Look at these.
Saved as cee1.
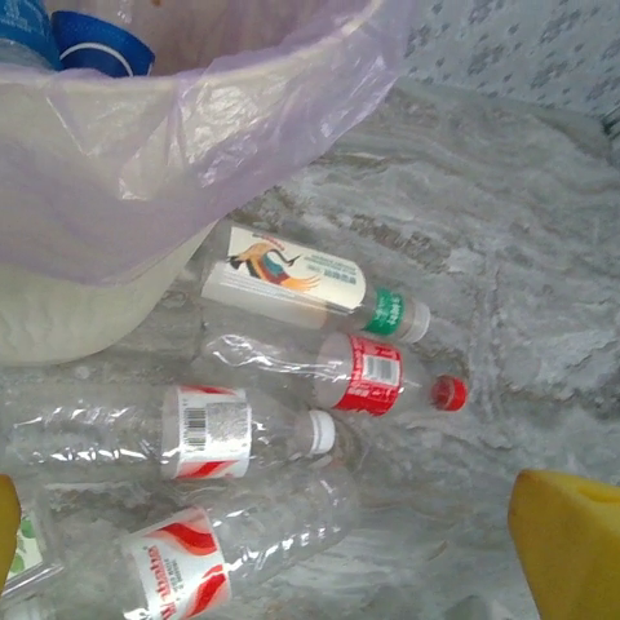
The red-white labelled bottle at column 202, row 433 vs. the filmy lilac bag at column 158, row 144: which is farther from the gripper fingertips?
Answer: red-white labelled bottle
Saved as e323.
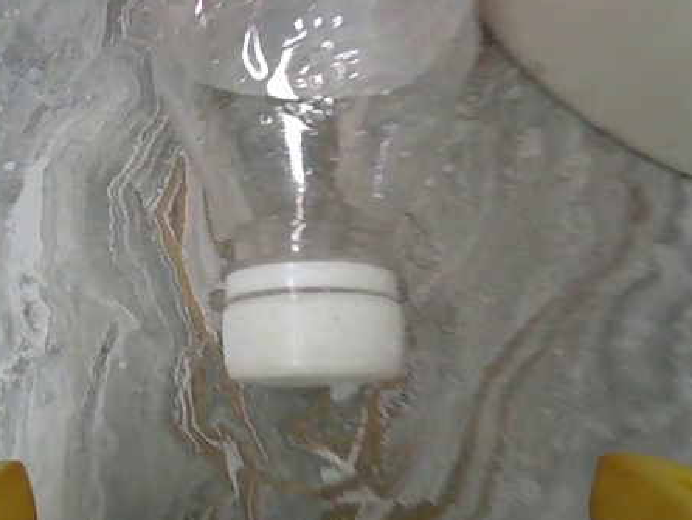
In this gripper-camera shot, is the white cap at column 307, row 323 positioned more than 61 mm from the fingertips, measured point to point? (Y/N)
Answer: N.
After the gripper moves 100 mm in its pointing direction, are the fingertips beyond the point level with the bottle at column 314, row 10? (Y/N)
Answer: Y.
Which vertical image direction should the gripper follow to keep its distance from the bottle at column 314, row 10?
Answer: down
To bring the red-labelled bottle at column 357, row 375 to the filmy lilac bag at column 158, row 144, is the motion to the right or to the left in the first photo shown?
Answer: left
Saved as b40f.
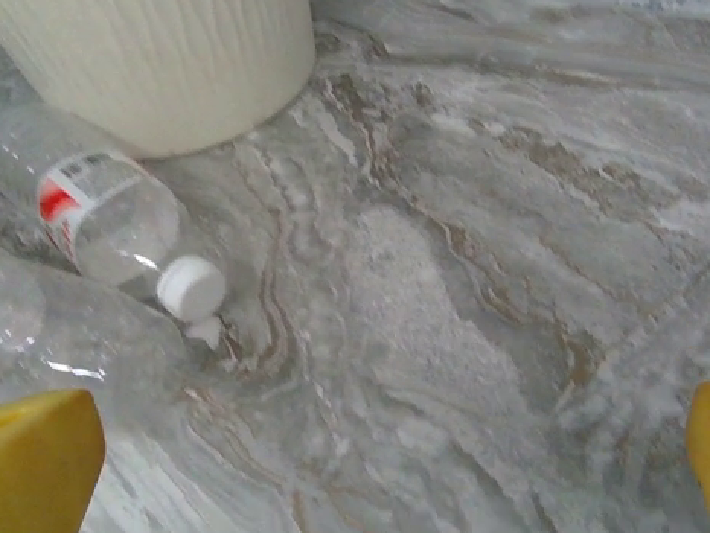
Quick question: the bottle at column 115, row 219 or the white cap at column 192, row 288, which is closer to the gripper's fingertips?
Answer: white cap
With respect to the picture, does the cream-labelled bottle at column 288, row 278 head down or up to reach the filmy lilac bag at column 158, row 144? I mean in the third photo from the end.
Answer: up
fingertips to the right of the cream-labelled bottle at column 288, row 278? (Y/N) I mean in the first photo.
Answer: N.
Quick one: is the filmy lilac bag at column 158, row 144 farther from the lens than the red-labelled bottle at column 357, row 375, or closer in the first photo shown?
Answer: closer
